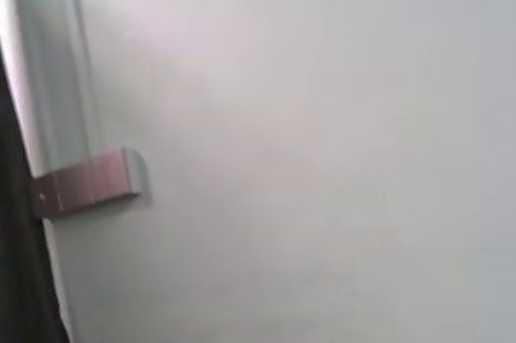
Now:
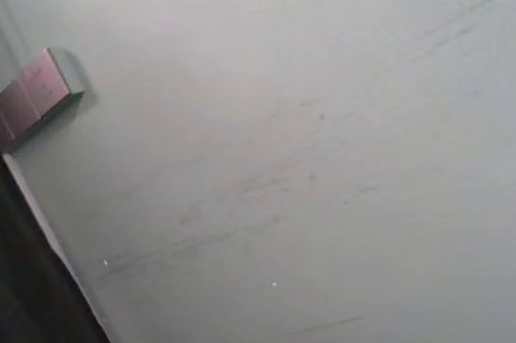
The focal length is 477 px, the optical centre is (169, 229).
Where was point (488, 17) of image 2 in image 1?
out of view
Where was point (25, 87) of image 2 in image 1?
[89, 172]
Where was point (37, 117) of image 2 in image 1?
[91, 201]
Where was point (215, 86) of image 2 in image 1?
[264, 231]
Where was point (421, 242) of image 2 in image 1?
out of view
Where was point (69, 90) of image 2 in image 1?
[129, 189]
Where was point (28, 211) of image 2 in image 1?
[50, 278]
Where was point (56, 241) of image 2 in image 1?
[67, 313]
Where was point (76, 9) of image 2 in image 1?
[158, 123]
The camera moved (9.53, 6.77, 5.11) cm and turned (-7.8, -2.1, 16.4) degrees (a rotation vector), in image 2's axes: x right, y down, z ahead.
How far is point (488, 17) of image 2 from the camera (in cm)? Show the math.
Match in image 1: out of view, so can't triangulate
Depth by eye ~ 52.8 cm
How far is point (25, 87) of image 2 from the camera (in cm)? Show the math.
Match in image 1: (89, 172)
Lens distortion: small
With the camera's turn undone = (89, 172) rotated by (7.8, 2.1, -16.4) degrees = (83, 129)
Disparity in x = 83 - 25 = 58 px
Pixels from centre = 83 - 169 = -86 px
Depth = (focal length * move right - pixels from centre * move ahead) / disparity = (477 * 9.53 - (-86) * 5.11) / 58 = (4545.81 - (-439.46)) / 58 = 4985.27 / 58 = 86.0 cm
